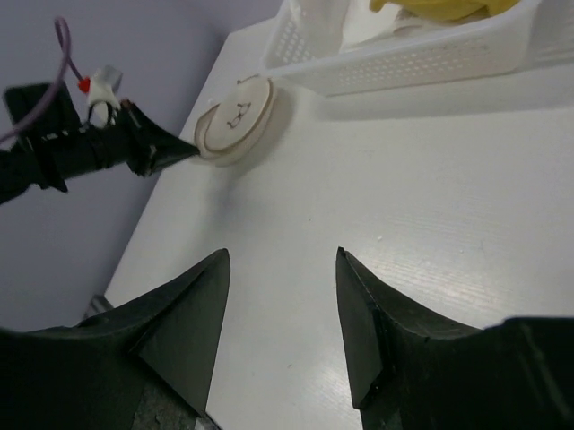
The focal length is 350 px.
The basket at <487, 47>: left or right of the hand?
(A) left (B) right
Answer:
(B)
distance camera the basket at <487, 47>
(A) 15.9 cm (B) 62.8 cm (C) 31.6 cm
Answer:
(C)
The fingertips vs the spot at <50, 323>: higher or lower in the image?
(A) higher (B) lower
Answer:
(A)
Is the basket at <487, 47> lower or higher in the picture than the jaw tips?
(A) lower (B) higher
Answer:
(B)
